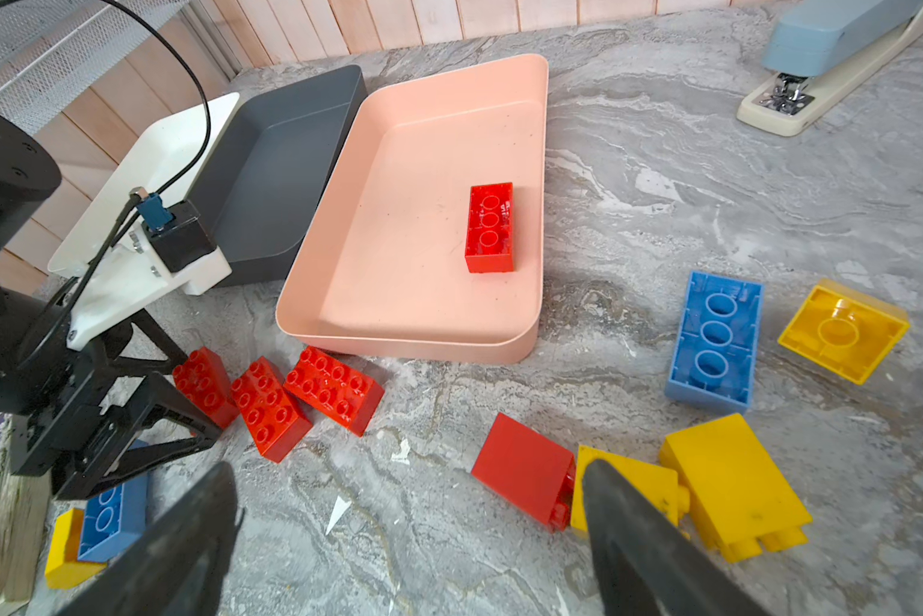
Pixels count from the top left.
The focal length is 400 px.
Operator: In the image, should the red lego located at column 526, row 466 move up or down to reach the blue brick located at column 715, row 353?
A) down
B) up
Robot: B)
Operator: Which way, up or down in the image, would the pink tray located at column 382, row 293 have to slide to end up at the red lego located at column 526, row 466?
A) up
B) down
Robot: B)
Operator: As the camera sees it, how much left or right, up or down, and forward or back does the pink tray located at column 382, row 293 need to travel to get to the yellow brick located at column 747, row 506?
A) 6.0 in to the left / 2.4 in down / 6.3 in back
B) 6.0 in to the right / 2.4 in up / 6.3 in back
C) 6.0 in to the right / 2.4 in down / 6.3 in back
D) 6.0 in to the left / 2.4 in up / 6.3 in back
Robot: C)
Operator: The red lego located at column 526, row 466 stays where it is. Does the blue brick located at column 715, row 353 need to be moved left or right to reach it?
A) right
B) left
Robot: B)
